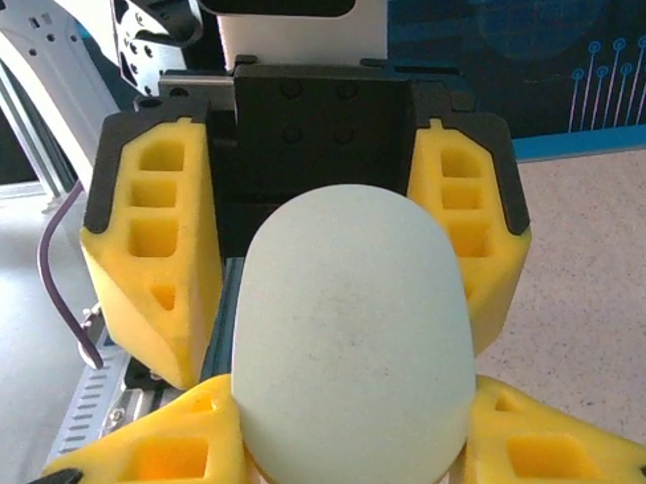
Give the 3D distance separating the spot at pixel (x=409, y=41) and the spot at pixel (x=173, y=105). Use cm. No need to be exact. 65 cm
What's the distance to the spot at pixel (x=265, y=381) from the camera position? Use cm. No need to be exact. 8 cm
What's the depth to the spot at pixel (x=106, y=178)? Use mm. 124 mm
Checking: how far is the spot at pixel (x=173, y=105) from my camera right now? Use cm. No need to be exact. 14 cm
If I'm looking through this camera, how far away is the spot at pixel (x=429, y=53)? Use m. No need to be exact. 0.73 m
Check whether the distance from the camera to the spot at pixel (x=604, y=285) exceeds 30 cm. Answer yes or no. yes
